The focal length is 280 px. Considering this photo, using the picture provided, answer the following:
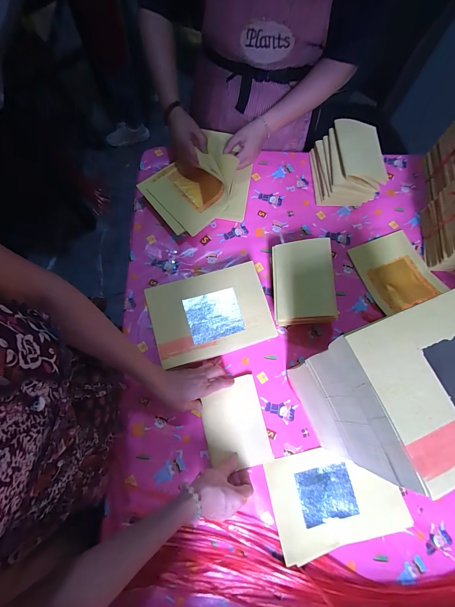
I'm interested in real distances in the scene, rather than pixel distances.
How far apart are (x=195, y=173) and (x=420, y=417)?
0.627m

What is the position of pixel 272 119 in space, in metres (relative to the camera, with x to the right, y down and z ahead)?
(0.100, -0.409, 0.632)

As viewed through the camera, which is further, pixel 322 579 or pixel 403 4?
pixel 403 4

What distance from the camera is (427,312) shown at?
0.310 meters

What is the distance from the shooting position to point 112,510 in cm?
50.6

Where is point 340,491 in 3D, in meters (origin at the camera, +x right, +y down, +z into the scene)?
(0.213, 0.355, 0.537)

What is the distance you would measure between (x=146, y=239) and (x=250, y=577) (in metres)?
0.678

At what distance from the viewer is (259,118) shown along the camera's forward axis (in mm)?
630

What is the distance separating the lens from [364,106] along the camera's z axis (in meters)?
1.219

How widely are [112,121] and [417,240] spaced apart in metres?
1.631

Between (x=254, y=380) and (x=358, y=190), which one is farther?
(x=358, y=190)

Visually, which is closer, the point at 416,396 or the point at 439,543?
the point at 416,396

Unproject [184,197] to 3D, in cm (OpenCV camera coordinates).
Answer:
(-10.0, -24.6, 65.9)

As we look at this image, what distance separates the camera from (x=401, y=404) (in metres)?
0.277

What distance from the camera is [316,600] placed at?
0.475 m

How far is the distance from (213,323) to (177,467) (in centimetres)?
28.1

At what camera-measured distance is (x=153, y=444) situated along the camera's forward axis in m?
0.546

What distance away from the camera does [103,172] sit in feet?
5.396

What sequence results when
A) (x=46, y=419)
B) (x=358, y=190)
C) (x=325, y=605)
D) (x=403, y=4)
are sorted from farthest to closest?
(x=403, y=4), (x=358, y=190), (x=325, y=605), (x=46, y=419)

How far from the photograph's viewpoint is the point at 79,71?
1.456 metres

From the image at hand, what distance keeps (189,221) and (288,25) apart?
0.405 m

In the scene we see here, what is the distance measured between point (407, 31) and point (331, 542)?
5.097ft

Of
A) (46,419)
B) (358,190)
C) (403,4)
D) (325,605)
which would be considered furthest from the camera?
(403,4)
